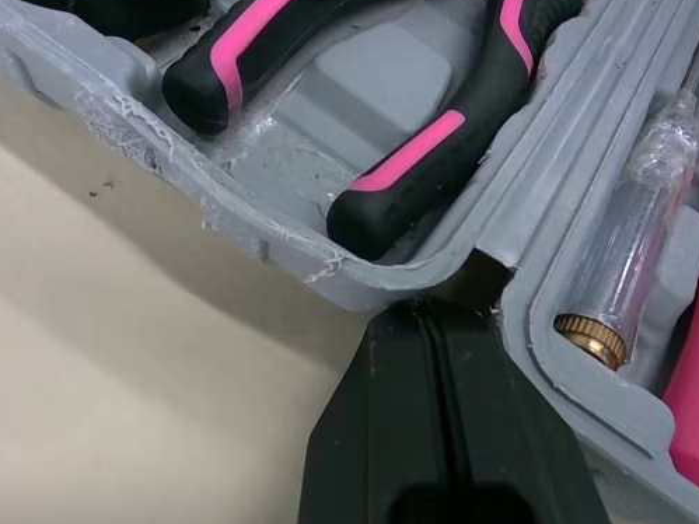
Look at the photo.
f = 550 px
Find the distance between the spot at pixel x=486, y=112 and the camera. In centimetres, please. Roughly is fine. 11 cm
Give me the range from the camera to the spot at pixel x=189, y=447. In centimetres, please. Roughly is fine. 9 cm
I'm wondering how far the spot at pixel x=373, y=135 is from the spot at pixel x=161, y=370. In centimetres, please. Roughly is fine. 6 cm
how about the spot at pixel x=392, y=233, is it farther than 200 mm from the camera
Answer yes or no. no
